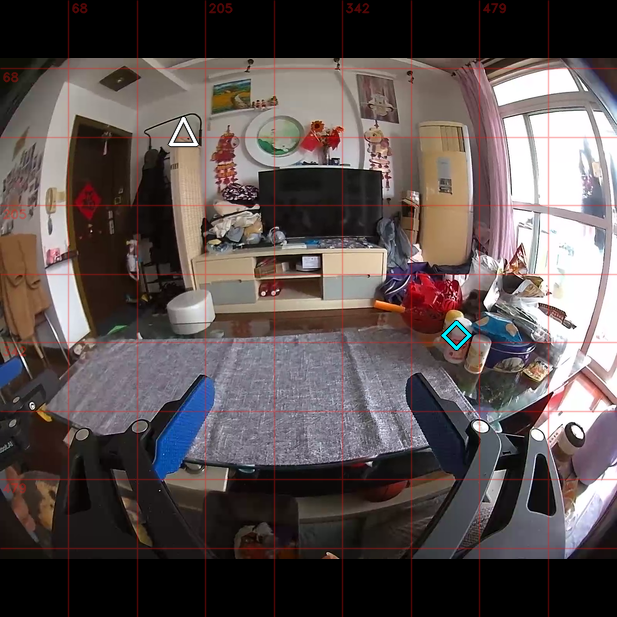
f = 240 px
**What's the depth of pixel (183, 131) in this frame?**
About 160.5 centimeters.

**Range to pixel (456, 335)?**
About 47.1 centimeters.

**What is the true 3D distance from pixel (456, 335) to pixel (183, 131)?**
About 269.4 centimeters.

